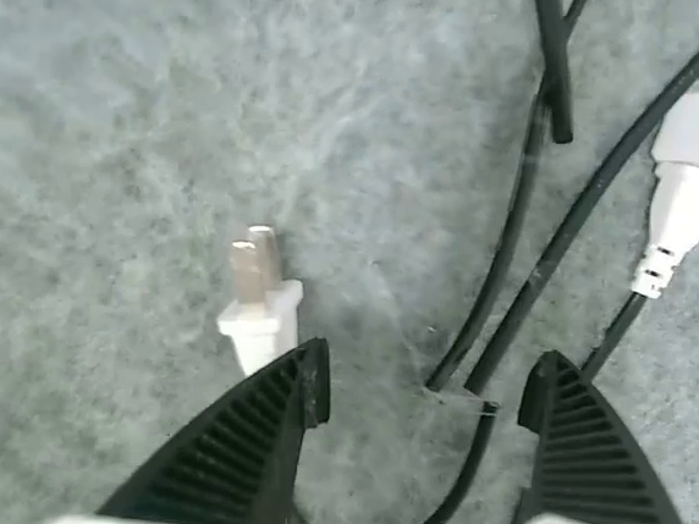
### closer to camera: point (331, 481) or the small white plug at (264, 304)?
small white plug at (264, 304)

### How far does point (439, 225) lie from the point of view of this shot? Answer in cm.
15.5

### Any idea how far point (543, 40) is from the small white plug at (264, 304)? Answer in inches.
4.1

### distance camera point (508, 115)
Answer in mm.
153

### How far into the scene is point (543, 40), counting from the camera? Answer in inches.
5.9

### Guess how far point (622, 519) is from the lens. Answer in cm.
7.7

